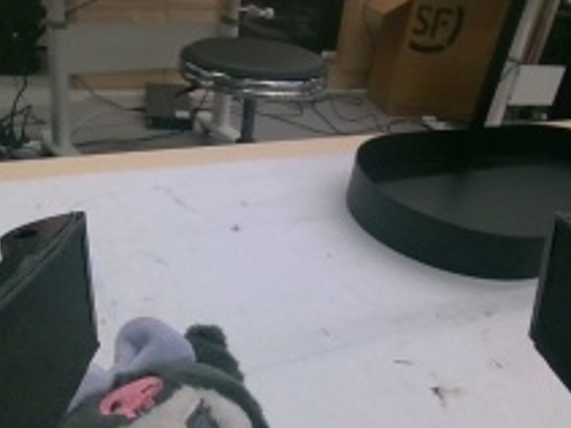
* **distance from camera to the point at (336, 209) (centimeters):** 40.2
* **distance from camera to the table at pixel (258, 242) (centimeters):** 34.4
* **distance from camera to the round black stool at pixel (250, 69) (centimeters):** 112.8
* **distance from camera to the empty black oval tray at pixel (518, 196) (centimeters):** 46.4
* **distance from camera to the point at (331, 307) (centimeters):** 29.7
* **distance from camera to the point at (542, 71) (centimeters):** 217.6
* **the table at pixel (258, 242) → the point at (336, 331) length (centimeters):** 8.6
